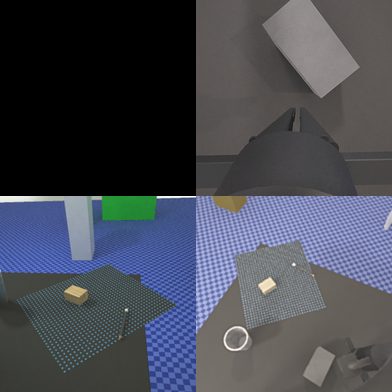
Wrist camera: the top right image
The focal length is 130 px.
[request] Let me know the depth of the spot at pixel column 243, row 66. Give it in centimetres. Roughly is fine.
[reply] 23
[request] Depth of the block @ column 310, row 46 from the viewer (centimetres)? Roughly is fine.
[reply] 15
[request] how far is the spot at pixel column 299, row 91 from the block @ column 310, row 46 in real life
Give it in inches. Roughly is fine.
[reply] 4
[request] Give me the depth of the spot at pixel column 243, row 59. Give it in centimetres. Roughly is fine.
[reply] 23
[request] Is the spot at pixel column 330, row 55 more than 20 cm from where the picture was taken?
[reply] nope
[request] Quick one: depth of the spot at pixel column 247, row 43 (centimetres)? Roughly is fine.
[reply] 23
